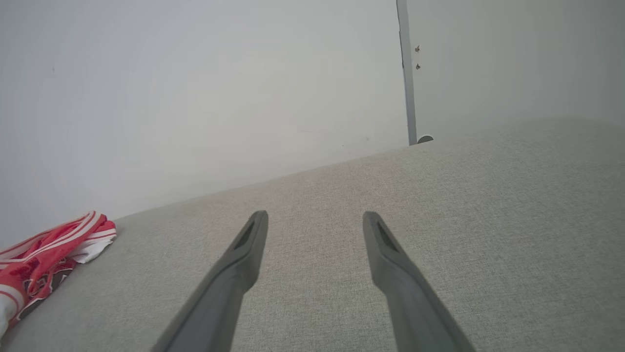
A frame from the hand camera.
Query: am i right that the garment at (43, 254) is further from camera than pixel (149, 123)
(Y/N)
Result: N
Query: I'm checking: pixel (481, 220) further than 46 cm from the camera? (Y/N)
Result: N
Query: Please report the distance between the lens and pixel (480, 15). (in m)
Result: about 0.519 m
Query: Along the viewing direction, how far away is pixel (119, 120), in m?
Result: about 0.606 m
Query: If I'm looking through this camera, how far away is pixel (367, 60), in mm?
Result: about 528 mm
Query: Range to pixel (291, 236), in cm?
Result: about 29.1 cm
